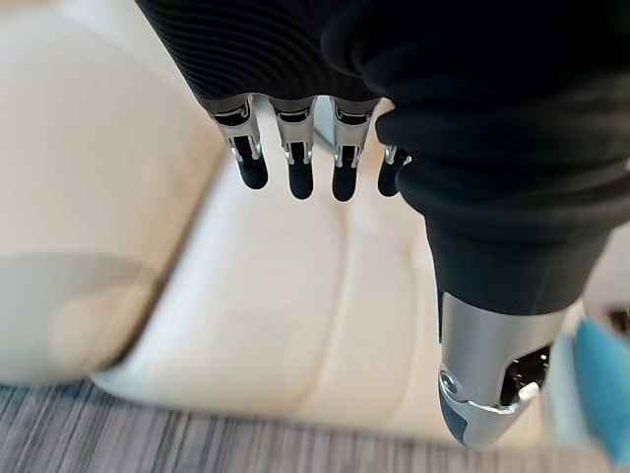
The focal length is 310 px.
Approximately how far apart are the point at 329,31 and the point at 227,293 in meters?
0.272

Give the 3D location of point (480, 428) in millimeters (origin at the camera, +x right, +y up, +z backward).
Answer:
(42, -46, -82)

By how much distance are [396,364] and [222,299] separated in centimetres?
30.9

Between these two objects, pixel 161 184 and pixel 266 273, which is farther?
pixel 266 273

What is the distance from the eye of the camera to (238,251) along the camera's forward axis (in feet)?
1.040

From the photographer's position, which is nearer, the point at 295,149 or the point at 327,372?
the point at 295,149

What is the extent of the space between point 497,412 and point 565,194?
0.055 meters

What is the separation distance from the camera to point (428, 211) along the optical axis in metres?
0.061

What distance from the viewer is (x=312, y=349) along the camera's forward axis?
365 mm

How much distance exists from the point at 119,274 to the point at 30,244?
0.183 ft

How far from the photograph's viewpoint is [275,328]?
331mm

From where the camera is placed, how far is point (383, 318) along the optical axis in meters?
0.479

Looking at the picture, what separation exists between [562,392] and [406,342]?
719mm

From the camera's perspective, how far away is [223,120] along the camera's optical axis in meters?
0.128

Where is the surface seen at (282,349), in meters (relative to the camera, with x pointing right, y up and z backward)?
(-0.045, -0.105, -0.335)

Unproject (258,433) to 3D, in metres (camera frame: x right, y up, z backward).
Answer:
(-0.142, -0.396, -0.678)

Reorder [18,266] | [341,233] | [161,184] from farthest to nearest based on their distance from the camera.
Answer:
[341,233] → [161,184] → [18,266]

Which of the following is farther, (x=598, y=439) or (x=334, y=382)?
(x=598, y=439)

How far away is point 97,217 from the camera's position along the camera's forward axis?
9.14 inches

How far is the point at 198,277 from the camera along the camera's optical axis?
0.286 metres

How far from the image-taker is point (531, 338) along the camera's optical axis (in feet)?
0.212

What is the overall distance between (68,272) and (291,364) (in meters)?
0.223

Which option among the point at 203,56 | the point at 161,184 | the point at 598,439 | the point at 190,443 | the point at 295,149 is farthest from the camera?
the point at 598,439
